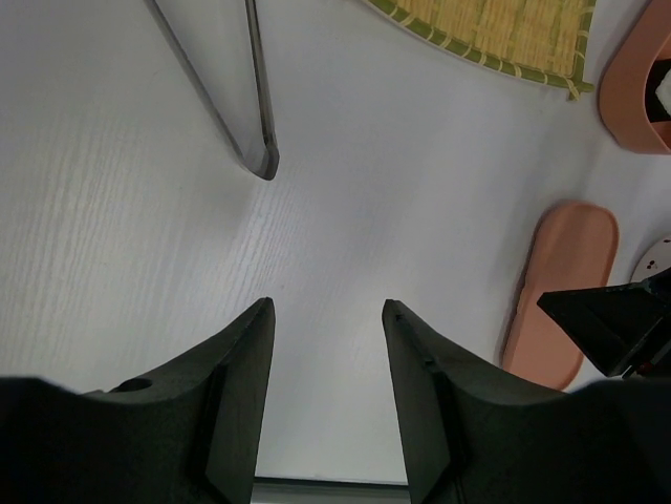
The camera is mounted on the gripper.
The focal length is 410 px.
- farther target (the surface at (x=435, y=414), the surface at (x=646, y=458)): the surface at (x=435, y=414)
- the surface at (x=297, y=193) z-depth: 0.28 meters
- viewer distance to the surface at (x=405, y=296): 0.33 meters
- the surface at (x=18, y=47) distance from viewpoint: 0.21 meters
